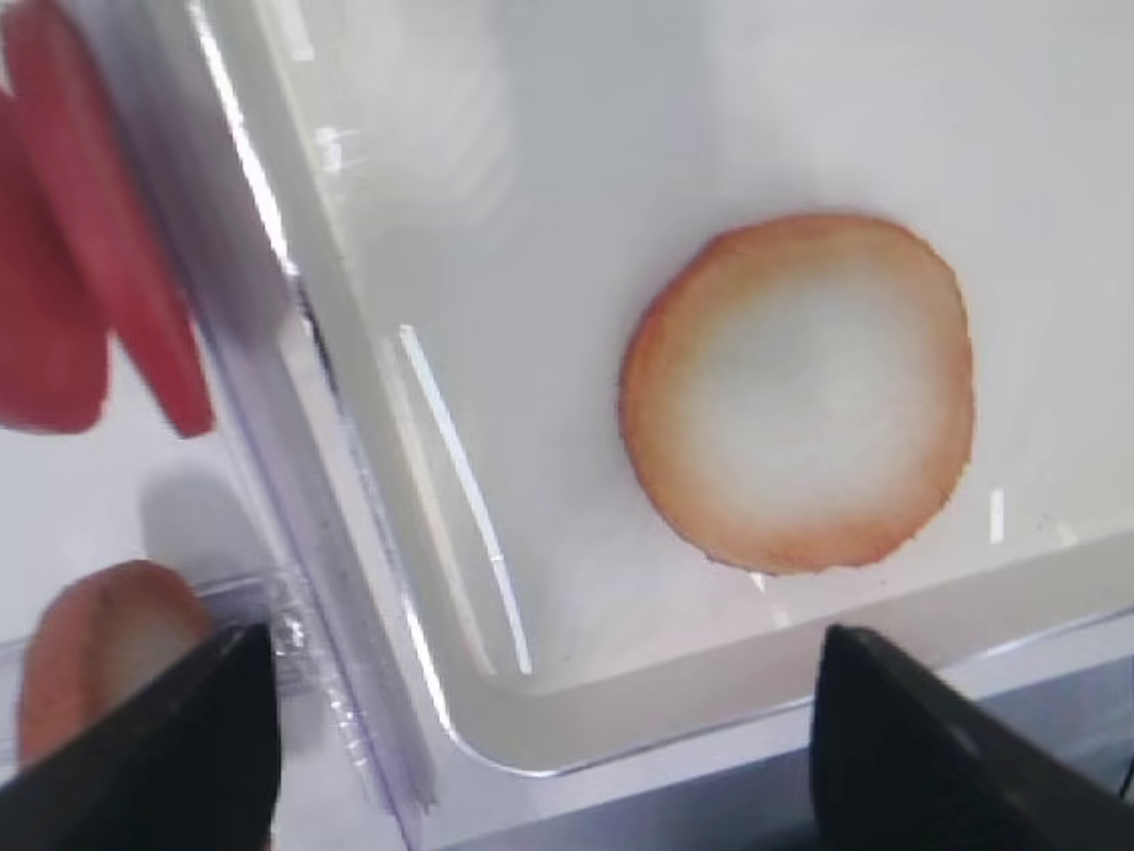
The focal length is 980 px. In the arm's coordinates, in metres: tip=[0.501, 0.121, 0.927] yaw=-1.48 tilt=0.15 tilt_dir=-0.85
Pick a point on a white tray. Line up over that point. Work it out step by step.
White tray: at (522, 165)
Going straight down, the gripper lands at: (473, 387)
Offset right in the image ≈ 0.013 m
Offset up in the image ≈ 0.056 m
Image right, in the arm's axes = (cos(yaw), sin(yaw)) = (cos(-1.48), sin(-1.48)) = (0.091, -0.996)
Image up, in the arm's axes = (-sin(yaw), cos(yaw)) = (0.996, 0.091)
Move = offset right × image right + offset up × image up = 0.013 × (0.091, -0.996) + 0.056 × (0.996, 0.091) = (0.057, -0.008) m
Target = tip + move = (0.501, 0.121) + (0.057, -0.008) = (0.558, 0.113) m
Length of the move = √(0.057² + (-0.008)²) = 0.058 m
Already lined up (within 0.02 m)? 0.058 ≥ 0.02, so no
